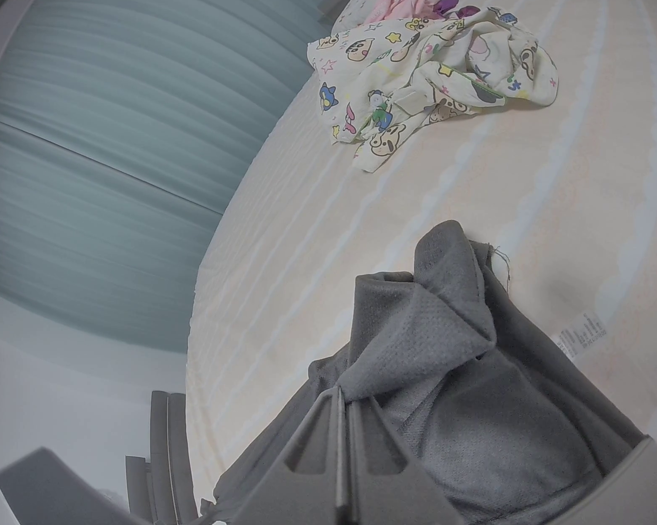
The camera sees the spot at pixel 495,232 at a depth of 13.1 cm.
Between the spot at pixel 255,279 and the spot at pixel 536,233, the object deeper in the scene is the spot at pixel 255,279.
Comparing the spot at pixel 374,263 with the spot at pixel 271,229, the object at greater depth is the spot at pixel 271,229.
